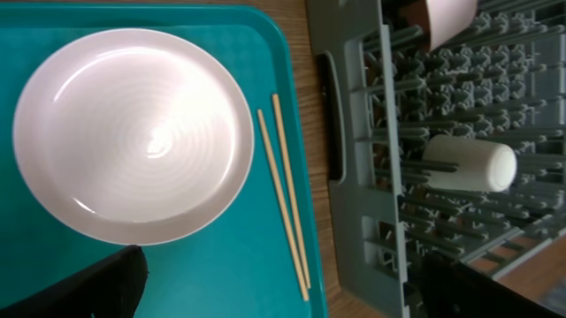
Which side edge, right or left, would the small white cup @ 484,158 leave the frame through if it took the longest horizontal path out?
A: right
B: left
B
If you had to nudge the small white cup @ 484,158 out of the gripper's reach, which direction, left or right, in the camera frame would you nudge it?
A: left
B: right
B
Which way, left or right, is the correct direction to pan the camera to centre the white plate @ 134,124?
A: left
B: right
A
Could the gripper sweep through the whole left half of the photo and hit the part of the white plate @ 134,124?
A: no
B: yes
B
